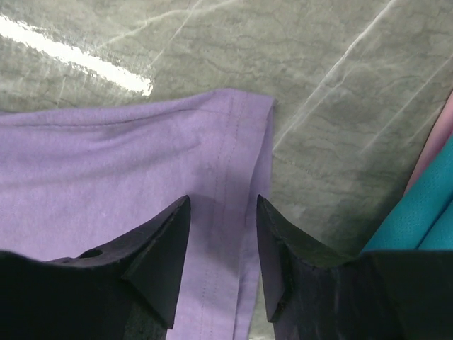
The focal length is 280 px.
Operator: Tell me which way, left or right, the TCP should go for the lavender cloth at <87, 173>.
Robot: left
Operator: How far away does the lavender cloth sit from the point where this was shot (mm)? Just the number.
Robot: 145
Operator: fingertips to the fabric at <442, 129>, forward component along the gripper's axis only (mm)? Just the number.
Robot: 32
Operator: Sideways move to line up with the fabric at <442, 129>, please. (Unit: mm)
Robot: right by 119
